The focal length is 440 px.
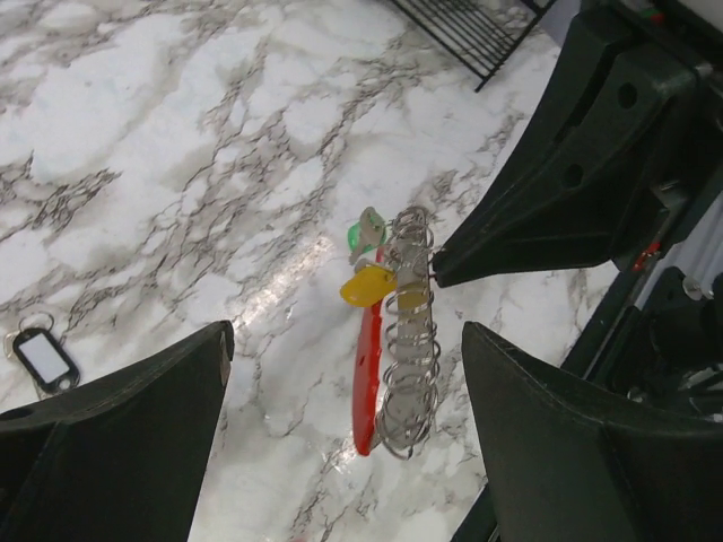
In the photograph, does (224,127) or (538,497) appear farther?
(224,127)

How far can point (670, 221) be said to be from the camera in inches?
6.78

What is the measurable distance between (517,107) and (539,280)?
0.217 m

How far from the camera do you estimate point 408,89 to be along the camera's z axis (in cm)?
46.8

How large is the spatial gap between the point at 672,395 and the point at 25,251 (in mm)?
583

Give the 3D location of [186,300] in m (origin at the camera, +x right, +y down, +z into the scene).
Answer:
(-0.129, 0.018, 0.321)

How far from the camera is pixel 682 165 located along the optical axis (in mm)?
163

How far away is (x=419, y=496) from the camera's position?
337 millimetres

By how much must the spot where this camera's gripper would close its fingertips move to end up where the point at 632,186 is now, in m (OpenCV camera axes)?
(0.107, -0.052, 0.016)

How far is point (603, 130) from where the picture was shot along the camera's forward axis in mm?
148

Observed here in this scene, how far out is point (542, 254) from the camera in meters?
0.208

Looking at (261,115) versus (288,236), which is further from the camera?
(261,115)

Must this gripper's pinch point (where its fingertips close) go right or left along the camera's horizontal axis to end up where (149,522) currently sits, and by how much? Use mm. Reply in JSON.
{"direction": "left", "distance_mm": 40}

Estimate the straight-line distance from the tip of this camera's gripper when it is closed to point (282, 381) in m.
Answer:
0.195

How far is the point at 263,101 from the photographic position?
399 millimetres

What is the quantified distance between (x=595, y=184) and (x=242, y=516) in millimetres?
286

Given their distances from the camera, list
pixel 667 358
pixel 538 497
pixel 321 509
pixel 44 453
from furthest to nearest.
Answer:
pixel 667 358 > pixel 321 509 > pixel 538 497 > pixel 44 453

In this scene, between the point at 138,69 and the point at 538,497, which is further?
the point at 138,69

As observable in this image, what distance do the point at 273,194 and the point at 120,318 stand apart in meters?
0.152

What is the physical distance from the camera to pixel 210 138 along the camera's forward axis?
14.52 inches

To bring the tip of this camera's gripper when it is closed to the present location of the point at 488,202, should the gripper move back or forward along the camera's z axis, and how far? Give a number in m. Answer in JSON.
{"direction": "forward", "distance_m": 0.045}

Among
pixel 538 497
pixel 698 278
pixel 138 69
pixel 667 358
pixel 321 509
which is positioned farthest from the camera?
pixel 698 278

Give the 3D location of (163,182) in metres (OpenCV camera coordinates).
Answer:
(-0.157, -0.073, 0.343)

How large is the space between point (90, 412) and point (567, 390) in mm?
89

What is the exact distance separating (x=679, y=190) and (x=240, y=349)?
0.277 meters

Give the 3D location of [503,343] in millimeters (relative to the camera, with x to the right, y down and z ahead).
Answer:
(38, 18, 121)

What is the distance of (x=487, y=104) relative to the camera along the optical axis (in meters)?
0.504
